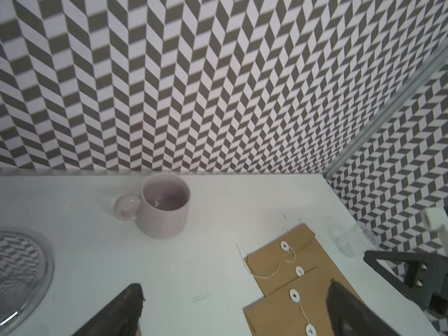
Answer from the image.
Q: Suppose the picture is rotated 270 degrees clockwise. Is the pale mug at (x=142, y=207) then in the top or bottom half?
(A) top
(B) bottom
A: B
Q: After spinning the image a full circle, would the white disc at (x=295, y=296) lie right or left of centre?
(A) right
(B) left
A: A
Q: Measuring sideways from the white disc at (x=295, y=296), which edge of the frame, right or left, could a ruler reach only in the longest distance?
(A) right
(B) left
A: B
